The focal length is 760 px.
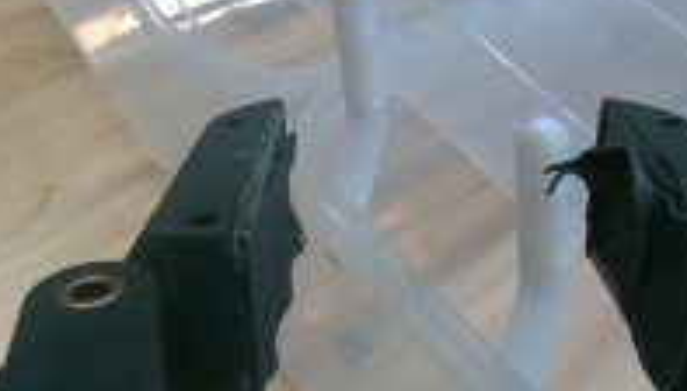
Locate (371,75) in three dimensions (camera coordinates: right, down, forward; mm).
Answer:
(7, -28, 177)

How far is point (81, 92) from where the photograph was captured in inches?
12.84

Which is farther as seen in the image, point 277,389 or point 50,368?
point 277,389

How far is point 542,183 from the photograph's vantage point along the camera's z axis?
14.0cm

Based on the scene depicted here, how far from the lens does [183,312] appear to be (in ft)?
0.269

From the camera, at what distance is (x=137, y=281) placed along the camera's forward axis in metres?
0.076

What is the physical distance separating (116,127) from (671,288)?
0.269m

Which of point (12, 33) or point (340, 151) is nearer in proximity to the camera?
point (340, 151)

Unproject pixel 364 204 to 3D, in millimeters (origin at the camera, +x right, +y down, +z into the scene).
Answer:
(5, 2, 184)

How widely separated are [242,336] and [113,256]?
0.208 meters

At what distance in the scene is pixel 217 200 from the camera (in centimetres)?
8.6

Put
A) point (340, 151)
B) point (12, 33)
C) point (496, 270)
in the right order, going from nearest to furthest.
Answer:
point (340, 151) → point (496, 270) → point (12, 33)

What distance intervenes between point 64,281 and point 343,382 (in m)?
0.196

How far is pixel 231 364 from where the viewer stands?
83 mm

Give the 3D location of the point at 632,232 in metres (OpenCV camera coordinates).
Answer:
(0.037, 0.005, 0.095)

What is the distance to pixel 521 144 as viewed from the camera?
0.139 meters

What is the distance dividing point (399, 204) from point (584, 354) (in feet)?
0.309

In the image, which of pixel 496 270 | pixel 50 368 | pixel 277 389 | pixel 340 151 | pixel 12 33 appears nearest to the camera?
pixel 50 368

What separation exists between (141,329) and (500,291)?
24.2cm

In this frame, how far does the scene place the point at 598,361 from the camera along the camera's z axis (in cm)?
28.6

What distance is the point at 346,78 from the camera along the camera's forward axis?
0.179 m

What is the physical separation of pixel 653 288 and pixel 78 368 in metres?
0.066
